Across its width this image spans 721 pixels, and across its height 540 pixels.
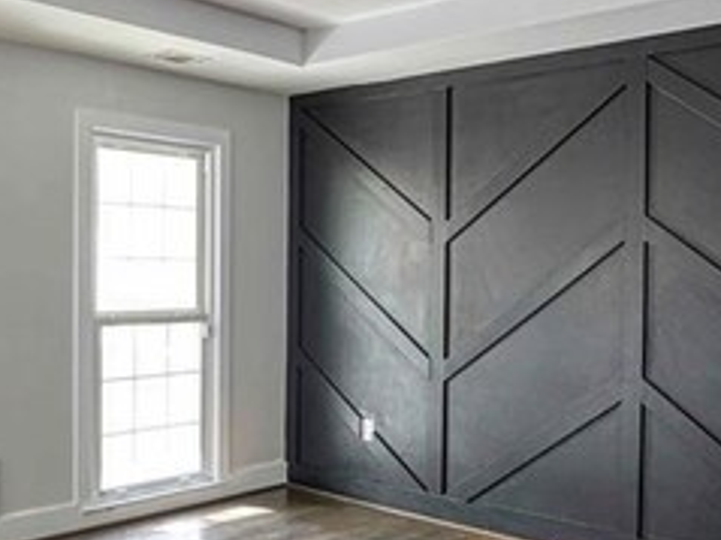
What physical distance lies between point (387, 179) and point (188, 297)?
1.33m

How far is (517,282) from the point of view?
5.15 m

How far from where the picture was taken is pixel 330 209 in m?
5.88

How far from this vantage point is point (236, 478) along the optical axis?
5722 millimetres

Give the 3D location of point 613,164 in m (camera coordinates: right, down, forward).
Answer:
(1.16, -0.50, 4.88)

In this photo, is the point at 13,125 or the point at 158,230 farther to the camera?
the point at 158,230

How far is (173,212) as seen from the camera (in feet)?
17.8

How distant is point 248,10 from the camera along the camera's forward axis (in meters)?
4.78

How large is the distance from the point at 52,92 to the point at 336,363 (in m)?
2.35

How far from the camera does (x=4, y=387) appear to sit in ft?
14.6

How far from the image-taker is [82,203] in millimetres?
4803

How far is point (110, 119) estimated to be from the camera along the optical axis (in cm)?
493

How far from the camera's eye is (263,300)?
19.4ft

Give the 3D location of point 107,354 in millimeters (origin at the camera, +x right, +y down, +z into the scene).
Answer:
(-1373, 456, 5015)

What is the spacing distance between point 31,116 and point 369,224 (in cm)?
208

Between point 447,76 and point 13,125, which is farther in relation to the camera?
point 447,76

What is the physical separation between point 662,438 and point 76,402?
2801 millimetres

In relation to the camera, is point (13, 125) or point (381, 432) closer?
point (13, 125)

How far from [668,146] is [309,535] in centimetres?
254

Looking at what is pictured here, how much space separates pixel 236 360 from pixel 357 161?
1.38 meters

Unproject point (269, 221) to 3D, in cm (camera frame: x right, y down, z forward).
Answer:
(-58, -30, 595)
